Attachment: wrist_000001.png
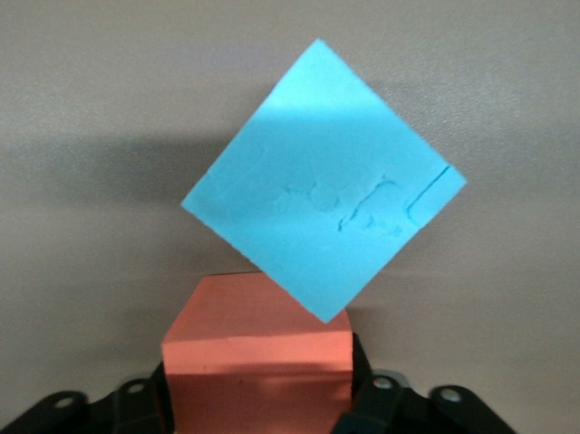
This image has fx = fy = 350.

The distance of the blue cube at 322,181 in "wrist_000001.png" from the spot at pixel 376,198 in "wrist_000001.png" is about 16 mm.
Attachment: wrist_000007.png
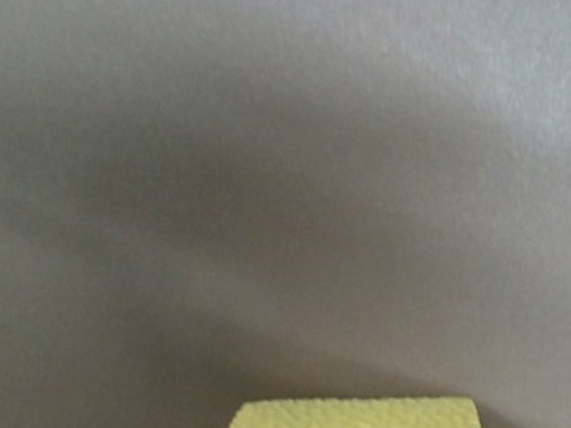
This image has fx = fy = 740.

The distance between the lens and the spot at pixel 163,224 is 182 mm.
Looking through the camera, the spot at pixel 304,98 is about 173 mm away.
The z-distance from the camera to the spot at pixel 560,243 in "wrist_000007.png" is 167 mm.
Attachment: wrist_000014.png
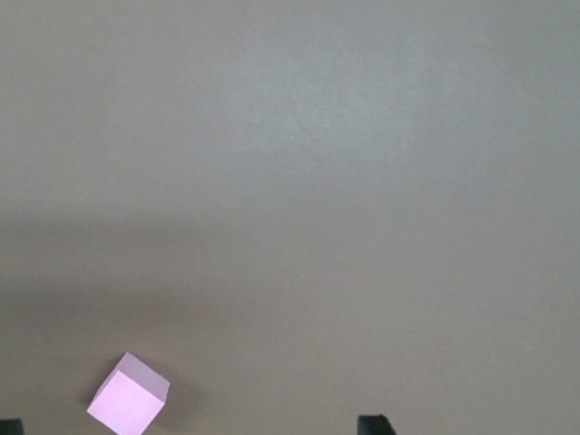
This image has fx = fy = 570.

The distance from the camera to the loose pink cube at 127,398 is 592 mm.
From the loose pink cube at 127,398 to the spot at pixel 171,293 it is 124 mm.
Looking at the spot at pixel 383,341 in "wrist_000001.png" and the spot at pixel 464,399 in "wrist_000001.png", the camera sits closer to the spot at pixel 464,399 in "wrist_000001.png".
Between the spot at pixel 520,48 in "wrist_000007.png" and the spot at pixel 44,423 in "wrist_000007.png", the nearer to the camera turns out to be the spot at pixel 520,48 in "wrist_000007.png".
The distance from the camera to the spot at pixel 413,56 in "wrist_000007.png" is 168 mm.
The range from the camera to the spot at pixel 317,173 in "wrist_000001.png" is 100 mm.
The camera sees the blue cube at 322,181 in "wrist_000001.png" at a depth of 101 mm.
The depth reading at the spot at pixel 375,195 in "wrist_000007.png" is 173 mm.
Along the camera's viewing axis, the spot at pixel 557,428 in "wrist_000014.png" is 706 mm out.
